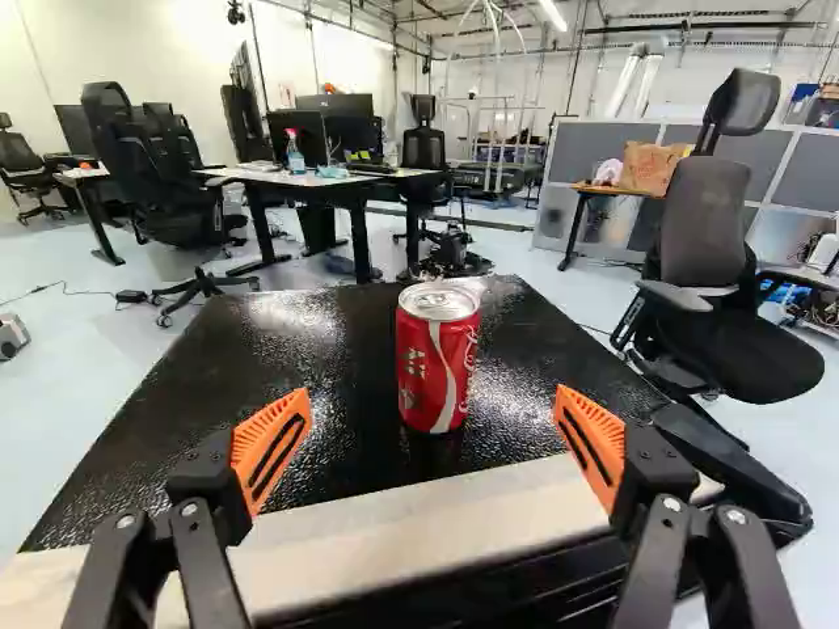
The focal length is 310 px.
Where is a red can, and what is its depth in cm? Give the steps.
Pixel: (428, 374)
Edges: (396, 357), (473, 357)
Size in the image = 473 - 396 = 77 px
True size ~ 5.2 cm
Depth = focal length * true size / size in the image = 310 * 5.2 / 77 = 20.9 cm
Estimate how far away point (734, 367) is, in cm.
93.7
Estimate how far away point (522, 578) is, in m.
0.165
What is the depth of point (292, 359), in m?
0.312
